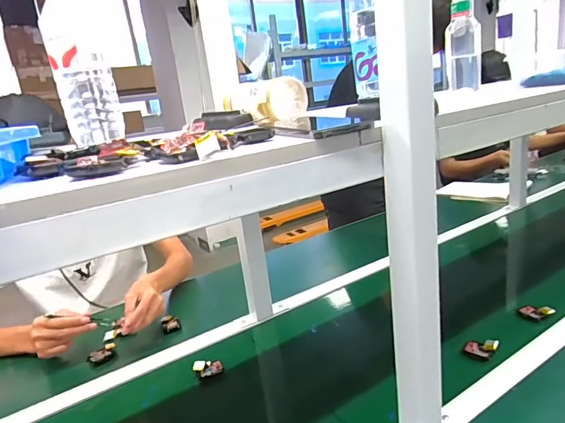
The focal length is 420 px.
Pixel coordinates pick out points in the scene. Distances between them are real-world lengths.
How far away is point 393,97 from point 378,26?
0.235 feet

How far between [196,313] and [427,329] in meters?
0.73

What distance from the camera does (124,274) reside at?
1.13 meters

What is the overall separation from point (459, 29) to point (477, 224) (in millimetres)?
778

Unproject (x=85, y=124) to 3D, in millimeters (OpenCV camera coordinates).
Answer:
(-261, -116, 568)

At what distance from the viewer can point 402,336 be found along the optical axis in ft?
1.64

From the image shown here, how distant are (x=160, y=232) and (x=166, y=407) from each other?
95.7 centimetres

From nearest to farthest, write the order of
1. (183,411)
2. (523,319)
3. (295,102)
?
1. (295,102)
2. (523,319)
3. (183,411)

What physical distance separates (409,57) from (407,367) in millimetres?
357

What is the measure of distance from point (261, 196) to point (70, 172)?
0.16 m

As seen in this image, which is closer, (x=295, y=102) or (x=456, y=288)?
(x=295, y=102)

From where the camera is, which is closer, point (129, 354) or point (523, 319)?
point (523, 319)

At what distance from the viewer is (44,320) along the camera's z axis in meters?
0.79

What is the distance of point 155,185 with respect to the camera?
13.41 inches

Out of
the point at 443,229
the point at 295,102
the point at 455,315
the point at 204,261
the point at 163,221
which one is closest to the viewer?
the point at 163,221

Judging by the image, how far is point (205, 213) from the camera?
36.0cm

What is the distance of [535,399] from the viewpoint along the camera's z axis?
1.808ft

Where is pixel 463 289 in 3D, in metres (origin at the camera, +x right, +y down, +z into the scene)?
(0.781, 0.338, 1.791)

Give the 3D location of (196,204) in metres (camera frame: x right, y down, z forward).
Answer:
(-0.072, -0.006, 0.355)

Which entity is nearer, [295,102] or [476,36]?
[295,102]

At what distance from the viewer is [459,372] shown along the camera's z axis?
2.296ft

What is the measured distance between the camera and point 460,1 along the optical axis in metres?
0.78

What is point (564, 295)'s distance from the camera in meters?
0.98
